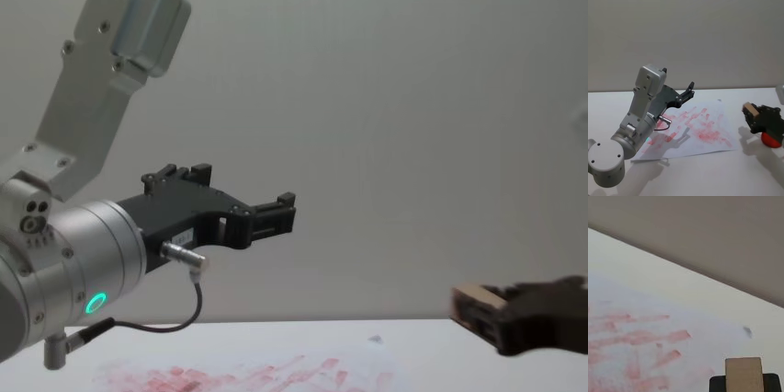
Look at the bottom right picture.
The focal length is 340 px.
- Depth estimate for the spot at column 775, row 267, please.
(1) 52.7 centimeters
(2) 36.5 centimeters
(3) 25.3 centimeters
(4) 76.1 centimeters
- (2)
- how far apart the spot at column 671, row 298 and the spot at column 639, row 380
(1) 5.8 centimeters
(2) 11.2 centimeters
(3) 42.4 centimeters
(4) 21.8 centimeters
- (2)
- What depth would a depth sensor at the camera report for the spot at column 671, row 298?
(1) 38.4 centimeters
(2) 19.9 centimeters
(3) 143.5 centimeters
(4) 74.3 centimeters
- (1)
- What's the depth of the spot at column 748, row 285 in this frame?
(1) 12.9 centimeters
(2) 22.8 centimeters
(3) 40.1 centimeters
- (3)
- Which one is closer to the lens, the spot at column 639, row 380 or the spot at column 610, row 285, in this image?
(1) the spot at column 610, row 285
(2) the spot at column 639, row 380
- (2)
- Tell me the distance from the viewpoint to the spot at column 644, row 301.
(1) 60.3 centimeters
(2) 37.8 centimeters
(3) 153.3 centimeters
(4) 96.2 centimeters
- (2)
